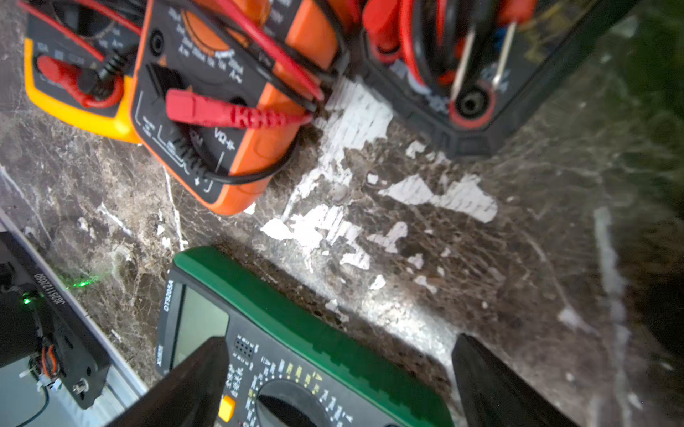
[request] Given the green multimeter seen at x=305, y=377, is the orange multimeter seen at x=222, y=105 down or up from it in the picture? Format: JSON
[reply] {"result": "up"}
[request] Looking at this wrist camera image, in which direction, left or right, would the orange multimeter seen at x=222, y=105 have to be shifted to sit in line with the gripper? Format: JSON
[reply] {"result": "right"}
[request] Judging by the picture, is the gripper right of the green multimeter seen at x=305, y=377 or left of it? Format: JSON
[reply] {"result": "right"}
